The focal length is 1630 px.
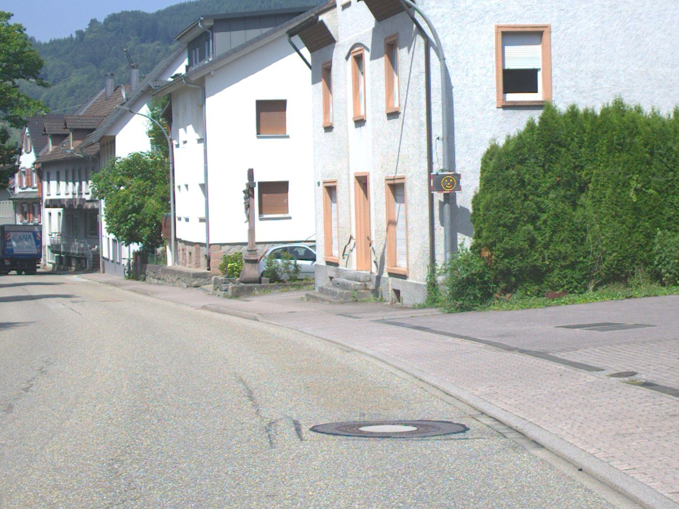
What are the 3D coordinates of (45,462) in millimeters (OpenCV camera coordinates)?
(-2013, 1413, 11166)

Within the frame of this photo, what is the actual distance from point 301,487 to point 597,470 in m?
2.02

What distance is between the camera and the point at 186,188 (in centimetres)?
6913

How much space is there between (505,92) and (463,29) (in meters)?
1.64

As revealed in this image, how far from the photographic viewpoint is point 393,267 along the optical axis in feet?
128

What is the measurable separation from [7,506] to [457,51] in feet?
87.1

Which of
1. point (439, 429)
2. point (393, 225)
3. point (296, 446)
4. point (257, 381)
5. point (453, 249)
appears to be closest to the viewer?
point (296, 446)

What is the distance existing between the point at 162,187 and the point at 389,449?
64.3 m

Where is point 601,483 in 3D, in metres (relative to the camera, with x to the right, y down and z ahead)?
(1.65, 1.44, 10.28)

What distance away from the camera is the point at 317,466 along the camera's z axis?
11.0 metres

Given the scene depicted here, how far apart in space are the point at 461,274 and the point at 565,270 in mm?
1959

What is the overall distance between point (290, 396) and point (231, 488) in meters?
5.86

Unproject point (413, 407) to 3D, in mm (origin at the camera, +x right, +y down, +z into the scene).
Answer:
(673, 1387, 14932)

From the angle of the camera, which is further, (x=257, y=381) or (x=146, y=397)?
(x=257, y=381)

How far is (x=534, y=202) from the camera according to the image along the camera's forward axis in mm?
30521

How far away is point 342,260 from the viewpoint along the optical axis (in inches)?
1766

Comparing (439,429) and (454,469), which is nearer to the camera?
(454,469)

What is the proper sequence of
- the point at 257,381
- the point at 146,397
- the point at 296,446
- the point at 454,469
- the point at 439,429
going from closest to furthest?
the point at 454,469, the point at 296,446, the point at 439,429, the point at 146,397, the point at 257,381

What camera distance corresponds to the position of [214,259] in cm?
6268

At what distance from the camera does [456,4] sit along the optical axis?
35.1 metres

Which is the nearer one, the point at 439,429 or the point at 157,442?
the point at 157,442

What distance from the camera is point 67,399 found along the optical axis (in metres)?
15.8

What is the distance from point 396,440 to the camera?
1242cm
